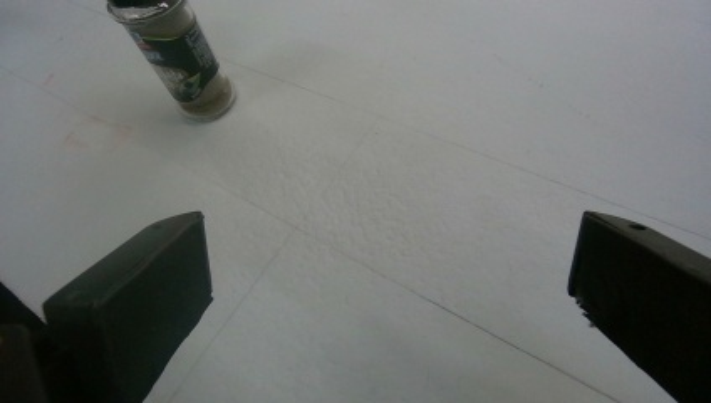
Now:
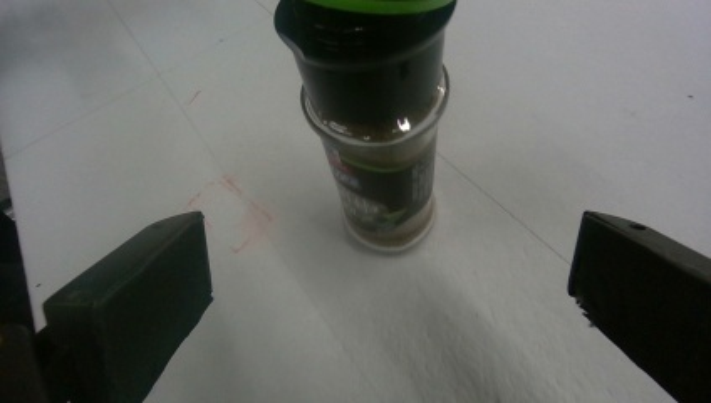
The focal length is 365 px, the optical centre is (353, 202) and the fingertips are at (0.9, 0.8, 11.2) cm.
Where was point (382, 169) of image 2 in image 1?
[168, 38]
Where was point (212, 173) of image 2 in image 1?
[79, 118]
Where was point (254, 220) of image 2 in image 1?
[118, 133]
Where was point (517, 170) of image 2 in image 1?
[282, 57]
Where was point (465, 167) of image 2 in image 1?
[252, 63]
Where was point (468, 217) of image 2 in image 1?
[257, 87]
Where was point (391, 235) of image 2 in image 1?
[204, 100]
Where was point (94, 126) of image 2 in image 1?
out of view
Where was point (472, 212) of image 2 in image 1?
[258, 84]
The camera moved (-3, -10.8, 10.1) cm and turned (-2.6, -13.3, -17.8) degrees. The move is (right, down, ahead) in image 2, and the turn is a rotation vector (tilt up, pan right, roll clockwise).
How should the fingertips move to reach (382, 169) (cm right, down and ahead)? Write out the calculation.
Match in image 1: (168, 38)
Lens distortion: small
Without the rotation = (168, 38) rotated by (2.6, 13.3, 17.8) degrees = (317, -4)
Parallax in y = -4 - 169 = -173 px
Pixels from centre = -4 - 202 = -206 px
Depth = (focal length * move down - pixels from centre * move ahead) / parallax = (365 * (-10.8) - (-206) * 10.1) / (-173) = (-3942 - (-2080.6)) / (-173) = -1861.4 / (-173) = 10.8 cm
Right of the camera = (x - centre x) * depth / focal length = (382 - 353) * 10.8 / 365 = 0.9 cm
Down from the camera = (y - centre y) * depth / focal length = (169 - 202) * 10.8 / 365 = -1.0 cm
Offset = (right, down, depth) - fingertips = (0.9, -1.0, 10.8) - (0.9, 0.8, 11.2) = (0.0, -1.8, -0.4) cm
If I closed now, would that point be between the fingertips? no
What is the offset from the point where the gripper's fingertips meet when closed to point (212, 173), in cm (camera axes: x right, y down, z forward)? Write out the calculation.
Match in image 1: (79, 118)
Lens distortion: small
Without the rotation = (79, 118) rotated by (2.6, 13.3, 17.8) degrees = (225, 52)
Parallax in y = 52 - 173 = -121 px
Pixels from centre = 52 - 202 = -150 px
Depth = (focal length * move down - pixels from centre * move ahead) / parallax = (365 * (-10.8) - (-150) * 10.1) / (-121) = (-3942 - (-1515)) / (-121) = -2427 / (-121) = 20.1 cm
Right of the camera = (x - centre x) * depth / focal length = (212 - 353) * 20.1 / 365 = -7.8 cm
Down from the camera = (y - centre y) * depth / focal length = (173 - 202) * 20.1 / 365 = -1.6 cm
Offset = (right, down, depth) - fingertips = (-7.8, -1.6, 20.1) - (0.9, 0.8, 11.2) = (-8.7, -2.4, 8.9) cm
If I closed now, would that point be between the fingertips? no
